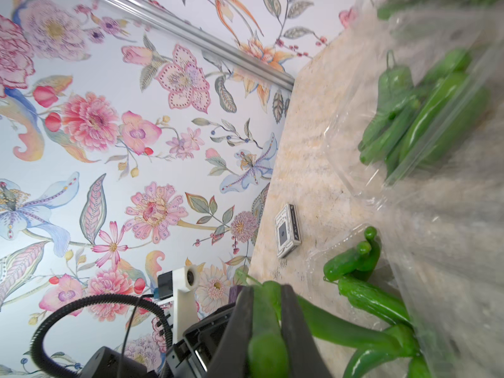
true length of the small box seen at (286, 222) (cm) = 9.1
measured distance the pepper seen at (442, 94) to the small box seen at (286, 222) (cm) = 30.8
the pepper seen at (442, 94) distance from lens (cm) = 18.3
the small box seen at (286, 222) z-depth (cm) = 43.0
